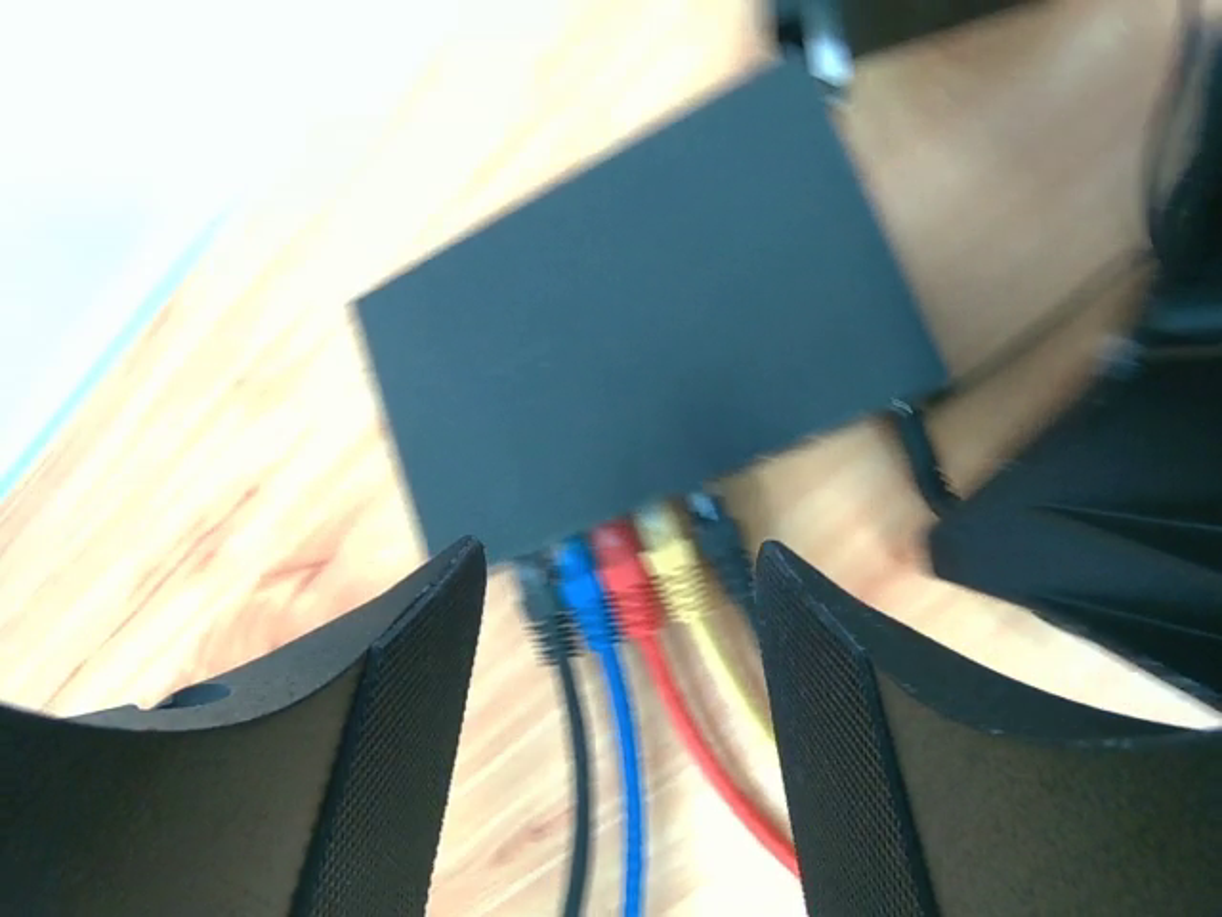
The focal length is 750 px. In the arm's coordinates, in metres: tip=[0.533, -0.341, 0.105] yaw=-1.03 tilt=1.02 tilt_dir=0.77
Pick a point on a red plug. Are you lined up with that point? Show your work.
Red plug: at (625, 581)
Going straight down, the gripper lands at: (702, 563)
Offset right in the picture ~ -0.023 m
Offset up in the picture ~ -0.005 m
Picture right, in the arm's axes = (cos(yaw), sin(yaw)) = (cos(-1.03), sin(-1.03)) = (0.515, -0.857)
Picture up, in the arm's axes = (-sin(yaw), cos(yaw)) = (0.857, 0.515)
Move = offset right * picture right + offset up * picture up = -0.023 * (0.515, -0.857) + (-0.005) * (0.857, 0.515) = (-0.016, 0.017) m
New position = tip + move = (0.533, -0.341) + (-0.016, 0.017) = (0.517, -0.324) m
Distance to move = sqrt((-0.016)**2 + 0.017**2) = 0.023 m
Lined up (within 0.02 m)? 0.023 >= 0.02, so no
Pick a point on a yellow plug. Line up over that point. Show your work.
Yellow plug: at (673, 562)
Going straight down, the gripper lands at: (702, 563)
Offset right in the picture ~ -0.008 m
Offset up in the picture ~ 0.000 m
Picture right, in the arm's axes = (cos(yaw), sin(yaw)) = (cos(-1.03), sin(-1.03)) = (0.515, -0.857)
Picture up, in the arm's axes = (-sin(yaw), cos(yaw)) = (0.857, 0.515)
Move = offset right * picture right + offset up * picture up = -0.008 * (0.515, -0.857) + 0.000 * (0.857, 0.515) = (-0.004, 0.007) m
New position = tip + move = (0.533, -0.341) + (-0.004, 0.007) = (0.529, -0.334) m
Distance to move = sqrt((-0.004)**2 + 0.007**2) = 0.008 m
Lined up to begin with (within 0.02 m)? 0.008 < 0.02, so yes
